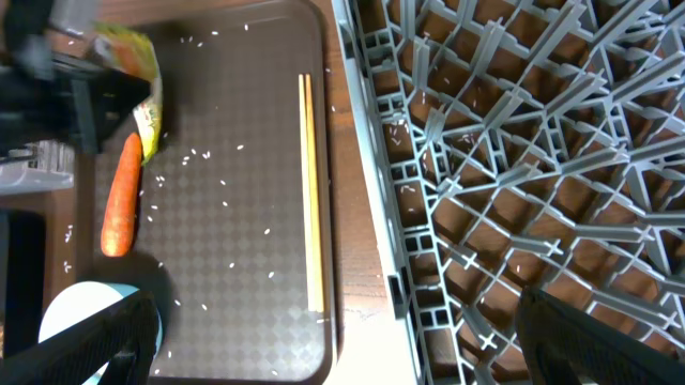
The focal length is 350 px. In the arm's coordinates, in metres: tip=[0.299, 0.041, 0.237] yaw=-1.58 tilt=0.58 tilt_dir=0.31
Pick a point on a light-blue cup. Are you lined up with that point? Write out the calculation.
Light-blue cup: at (87, 297)
Going straight down, the gripper lands at: (383, 267)
Gap right in the image ≈ -0.297 m
Gap up in the image ≈ -0.045 m
Image right, in the arm's axes = (cos(yaw), sin(yaw)) = (cos(-1.58), sin(-1.58)) = (-0.009, -1.000)
Image up, in the arm's axes = (-sin(yaw), cos(yaw)) = (1.000, -0.009)
Move = gap right × image right + gap up × image up = -0.297 × (-0.009, -1.000) + (-0.045) × (1.000, -0.009) = (-0.042, 0.297) m
New position = tip + move = (0.299, 0.041) + (-0.042, 0.297) = (0.257, 0.338) m
Length of the move = √((-0.042)² + 0.297²) = 0.300 m
Lined up (within 0.02 m)? 0.300 ≥ 0.02, so no
